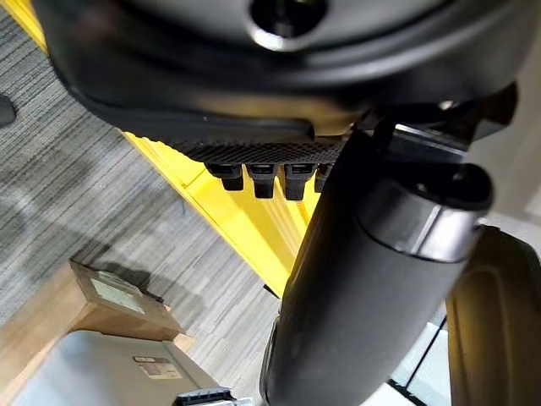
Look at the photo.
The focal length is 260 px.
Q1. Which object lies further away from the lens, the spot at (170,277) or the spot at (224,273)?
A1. The spot at (224,273) is farther.

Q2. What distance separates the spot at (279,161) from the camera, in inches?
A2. It's roughly 3.5 inches from the lens.

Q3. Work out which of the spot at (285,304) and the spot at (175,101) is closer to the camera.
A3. Should be the spot at (175,101).

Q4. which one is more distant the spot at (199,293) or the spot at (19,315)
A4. The spot at (199,293), I'd say.

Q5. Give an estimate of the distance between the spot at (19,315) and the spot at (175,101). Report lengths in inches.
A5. 30.1 inches or so.

